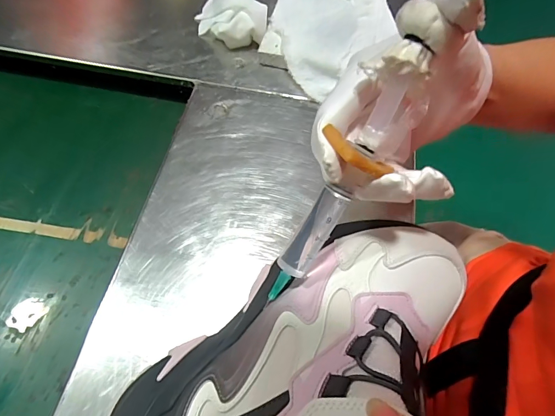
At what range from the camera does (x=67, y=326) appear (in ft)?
1.027

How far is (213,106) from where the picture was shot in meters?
0.384

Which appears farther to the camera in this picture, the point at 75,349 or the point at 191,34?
the point at 191,34

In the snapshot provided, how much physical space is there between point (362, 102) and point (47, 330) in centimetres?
30.0

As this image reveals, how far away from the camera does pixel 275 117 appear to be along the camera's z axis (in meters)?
0.380

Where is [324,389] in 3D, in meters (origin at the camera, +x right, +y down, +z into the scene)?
(0.020, 0.078, 0.166)

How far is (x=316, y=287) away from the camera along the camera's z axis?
0.213 metres

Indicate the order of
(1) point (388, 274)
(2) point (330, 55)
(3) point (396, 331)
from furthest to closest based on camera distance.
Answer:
(2) point (330, 55), (1) point (388, 274), (3) point (396, 331)

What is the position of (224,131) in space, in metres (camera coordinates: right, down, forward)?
(-0.053, -0.076, 0.369)

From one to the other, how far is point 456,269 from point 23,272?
347mm

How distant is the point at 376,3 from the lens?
433 mm

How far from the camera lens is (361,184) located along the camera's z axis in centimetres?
19.4

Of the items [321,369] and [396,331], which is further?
[396,331]

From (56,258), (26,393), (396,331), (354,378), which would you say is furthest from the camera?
(56,258)

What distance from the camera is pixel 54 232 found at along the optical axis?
0.350m

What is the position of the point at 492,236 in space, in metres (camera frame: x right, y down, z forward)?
(0.295, 0.038, 0.513)

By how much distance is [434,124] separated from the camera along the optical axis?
0.241 m

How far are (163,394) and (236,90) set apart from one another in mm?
298

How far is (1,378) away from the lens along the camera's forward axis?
0.955 ft

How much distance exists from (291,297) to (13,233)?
0.286 meters

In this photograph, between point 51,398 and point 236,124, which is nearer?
point 51,398
